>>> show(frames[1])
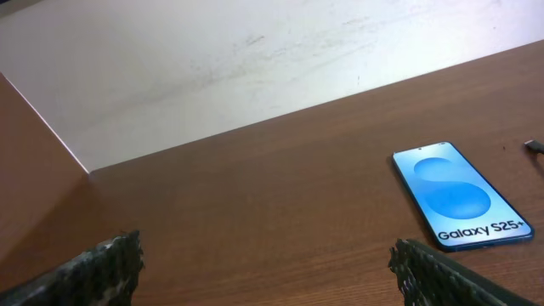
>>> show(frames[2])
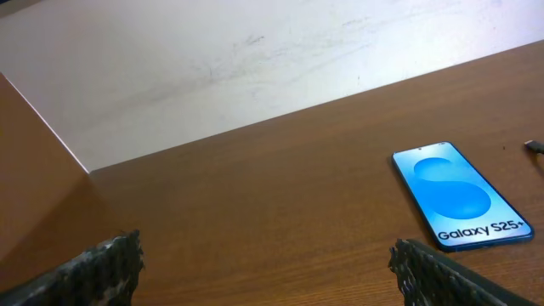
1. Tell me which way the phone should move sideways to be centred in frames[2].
left
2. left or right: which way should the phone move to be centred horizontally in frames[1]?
left
